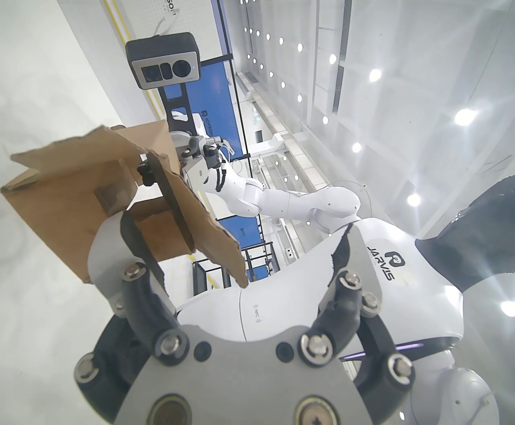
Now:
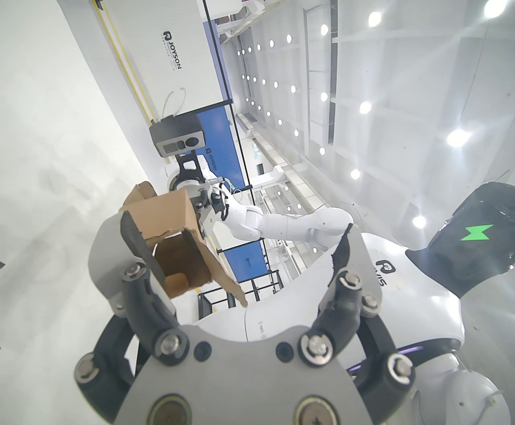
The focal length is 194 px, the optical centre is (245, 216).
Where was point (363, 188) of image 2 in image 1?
[362, 162]
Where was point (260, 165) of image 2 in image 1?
[259, 132]
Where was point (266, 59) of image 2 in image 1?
[272, 11]
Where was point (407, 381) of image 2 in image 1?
on the gripper
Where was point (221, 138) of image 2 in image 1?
[218, 100]
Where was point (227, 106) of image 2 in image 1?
[226, 62]
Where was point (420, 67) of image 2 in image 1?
[438, 36]
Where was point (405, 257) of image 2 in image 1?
[415, 248]
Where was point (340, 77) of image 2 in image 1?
[352, 38]
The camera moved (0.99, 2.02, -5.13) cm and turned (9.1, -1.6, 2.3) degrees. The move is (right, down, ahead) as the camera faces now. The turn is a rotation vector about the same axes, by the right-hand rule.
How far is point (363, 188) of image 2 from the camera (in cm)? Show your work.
In image 1: (362, 162)
Lens distortion: small
Corrected for the turn = (362, 162) rotated by (-9.1, 1.6, -2.3) degrees = (364, 189)
Parallax in x = 364 - 363 = 1 px, too small to triangulate
Estimated depth: about 449.4 cm
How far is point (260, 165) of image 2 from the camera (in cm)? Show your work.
In image 1: (259, 132)
Lens distortion: small
Corrected for the turn = (259, 132) rotated by (-9.1, 1.6, -2.3) degrees = (261, 166)
Parallax in x = 261 - 260 = 1 px, too small to triangulate
Estimated depth: about 693.5 cm
